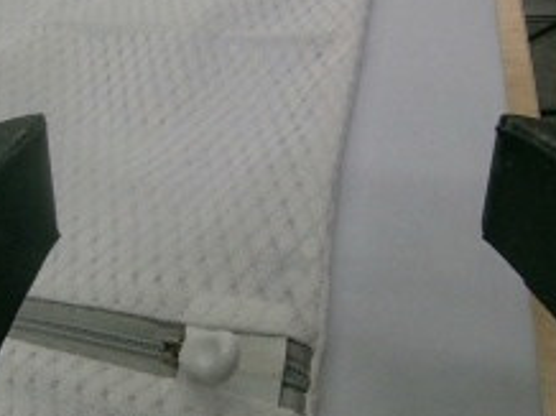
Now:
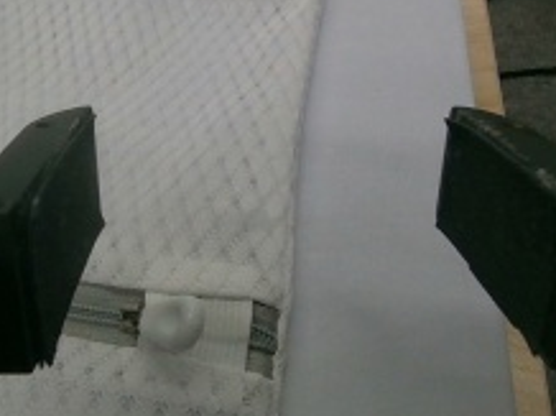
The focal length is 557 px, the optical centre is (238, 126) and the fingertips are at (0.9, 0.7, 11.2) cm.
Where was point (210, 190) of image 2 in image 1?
[249, 229]
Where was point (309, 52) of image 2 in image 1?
[349, 96]
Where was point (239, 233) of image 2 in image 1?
[275, 272]
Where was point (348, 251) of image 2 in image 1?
[382, 293]
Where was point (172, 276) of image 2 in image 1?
[211, 312]
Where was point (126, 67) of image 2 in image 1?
[173, 109]
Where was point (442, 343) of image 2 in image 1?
[474, 389]
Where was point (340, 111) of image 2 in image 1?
[378, 153]
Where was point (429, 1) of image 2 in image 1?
[469, 45]
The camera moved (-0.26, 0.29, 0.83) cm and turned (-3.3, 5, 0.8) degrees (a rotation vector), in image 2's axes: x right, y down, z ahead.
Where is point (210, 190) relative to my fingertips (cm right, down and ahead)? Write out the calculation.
Same point in image 1: (249, 229)
Lens distortion: small
Corrected for the turn = (249, 229) rotated by (3.3, -5, -0.8) degrees = (202, 196)
Parallax in x = 202 - 210 = -8 px, too small to triangulate
Depth by eye: about 15.5 cm
Right of the camera = (x - centre x) * depth / focal length = (210 - 238) * 15.5 / 557 = -0.8 cm
Down from the camera = (y - centre y) * depth / focal length = (190 - 126) * 15.5 / 557 = 1.8 cm
Offset = (right, down, depth) - fingertips = (-0.8, 1.8, 15.5) - (0.9, 0.7, 11.2) = (-1.7, 1.1, 4.3) cm
Would the fingertips close on that exact spot? no
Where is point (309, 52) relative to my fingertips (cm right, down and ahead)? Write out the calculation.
Same point in image 1: (349, 96)
Lens distortion: small
Corrected for the turn = (349, 96) rotated by (3.3, -5, -0.8) degrees = (299, 63)
Parallax in y = 63 - 52 = 11 px
Pixels from centre = 63 - 126 = -63 px
Depth = (focal length * move down - pixels from centre * move ahead) / parallax = (557 * 0.29 - (-63) * 0.83) / 11 = (161.53 - (-52.29)) / 11 = 213.82 / 11 = 19.4 cm
Right of the camera = (x - centre x) * depth / focal length = (309 - 238) * 19.4 / 557 = 2.5 cm
Down from the camera = (y - centre y) * depth / focal length = (52 - 126) * 19.4 / 557 = -2.6 cm
Offset = (right, down, depth) - fingertips = (2.5, -2.6, 19.4) - (0.9, 0.7, 11.2) = (1.6, -3.3, 8.2) cm
Would the fingertips close on that exact spot? no
